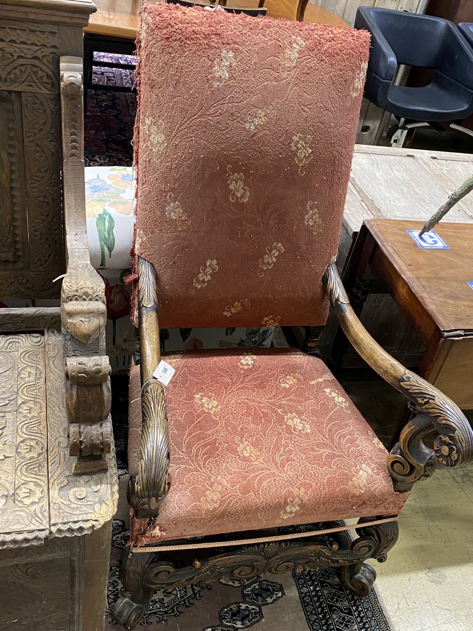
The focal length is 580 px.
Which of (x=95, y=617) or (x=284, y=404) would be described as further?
(x=284, y=404)

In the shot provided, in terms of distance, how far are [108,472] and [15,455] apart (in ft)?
0.56

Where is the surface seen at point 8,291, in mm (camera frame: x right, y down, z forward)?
(-566, -58, 1481)

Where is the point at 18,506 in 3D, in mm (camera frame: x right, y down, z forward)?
(-349, 308, 934)

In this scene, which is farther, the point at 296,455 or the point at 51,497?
the point at 296,455

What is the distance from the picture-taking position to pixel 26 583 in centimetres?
99

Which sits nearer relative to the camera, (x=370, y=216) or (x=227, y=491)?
(x=227, y=491)

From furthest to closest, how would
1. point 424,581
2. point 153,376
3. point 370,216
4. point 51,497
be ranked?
point 370,216, point 424,581, point 153,376, point 51,497

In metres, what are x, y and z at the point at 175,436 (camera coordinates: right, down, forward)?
(-0.12, 0.24, 1.17)

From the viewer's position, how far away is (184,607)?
4.52 feet

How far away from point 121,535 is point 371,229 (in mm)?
1083

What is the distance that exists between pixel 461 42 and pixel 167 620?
3.27 metres

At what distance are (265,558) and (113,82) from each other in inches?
118

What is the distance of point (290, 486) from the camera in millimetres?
1118

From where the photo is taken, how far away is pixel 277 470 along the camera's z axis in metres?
1.14

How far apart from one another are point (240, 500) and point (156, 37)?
88 cm

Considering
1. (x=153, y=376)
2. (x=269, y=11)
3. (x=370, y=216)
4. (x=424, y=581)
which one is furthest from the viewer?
(x=269, y=11)

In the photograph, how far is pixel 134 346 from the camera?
1.81 metres

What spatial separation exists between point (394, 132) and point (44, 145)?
268 centimetres

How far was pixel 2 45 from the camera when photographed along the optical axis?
3.92 feet

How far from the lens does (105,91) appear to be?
353cm

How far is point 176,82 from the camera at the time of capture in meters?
1.16

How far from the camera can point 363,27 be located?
3.35 meters
